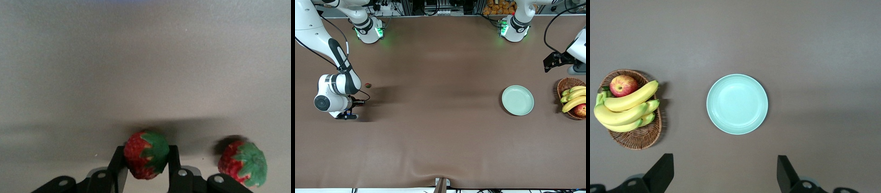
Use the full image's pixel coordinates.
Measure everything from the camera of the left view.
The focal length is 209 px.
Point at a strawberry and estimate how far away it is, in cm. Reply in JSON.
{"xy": [145, 154], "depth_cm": 13.5}
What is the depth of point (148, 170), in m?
0.14
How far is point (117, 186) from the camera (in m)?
0.12
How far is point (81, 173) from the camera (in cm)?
17.3
